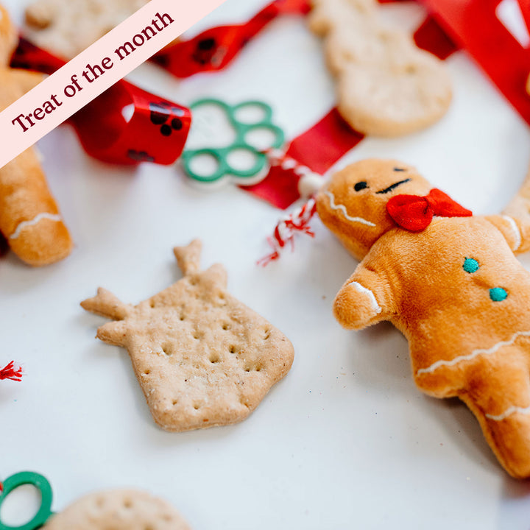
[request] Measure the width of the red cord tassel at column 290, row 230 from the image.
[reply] 1.6 centimeters
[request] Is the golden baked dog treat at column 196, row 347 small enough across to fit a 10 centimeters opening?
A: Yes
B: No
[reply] A
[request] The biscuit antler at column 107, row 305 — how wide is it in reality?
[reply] 1.0 centimeters
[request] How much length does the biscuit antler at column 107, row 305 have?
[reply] 2.0 centimeters
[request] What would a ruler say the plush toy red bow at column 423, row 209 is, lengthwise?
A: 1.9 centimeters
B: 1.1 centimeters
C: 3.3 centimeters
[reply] C
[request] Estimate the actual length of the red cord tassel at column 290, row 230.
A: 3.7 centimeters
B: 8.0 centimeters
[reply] A
